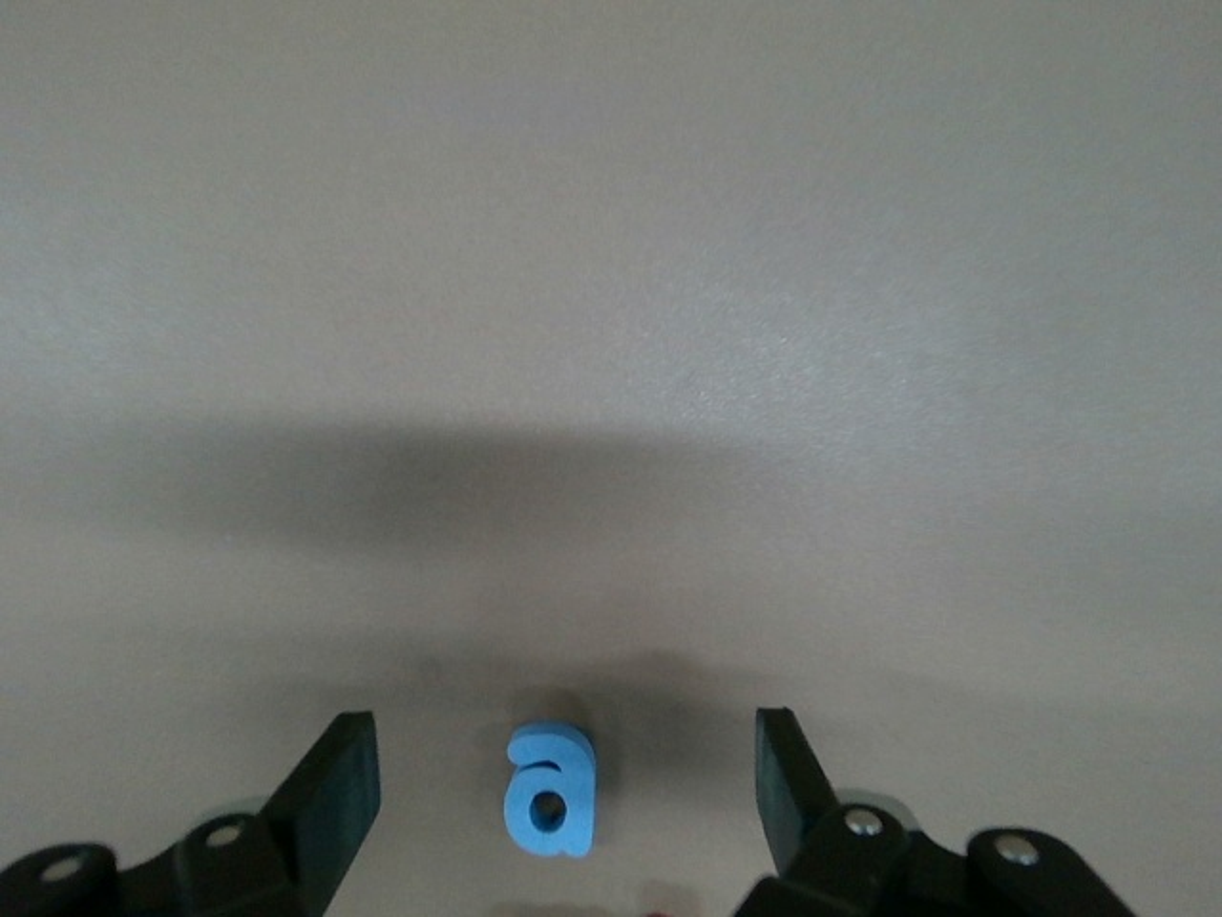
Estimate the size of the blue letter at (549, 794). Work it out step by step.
True size ~ 3.5 cm
Endpoints: (547, 855), (553, 723)
Size in the image = sqrt((553 - 547)**2 + (855 - 723)**2) = 132 px
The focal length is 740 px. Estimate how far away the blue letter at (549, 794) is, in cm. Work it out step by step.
Distance from the camera = focal length * true size / size in the image = 740 * 3.5 / 132 = 19.6 cm
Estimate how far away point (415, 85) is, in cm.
19.2
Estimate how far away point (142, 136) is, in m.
0.20
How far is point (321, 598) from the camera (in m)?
0.20
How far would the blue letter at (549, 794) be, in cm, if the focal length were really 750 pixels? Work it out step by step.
Distance from the camera = focal length * true size / size in the image = 750 * 3.5 / 132 = 19.9 cm
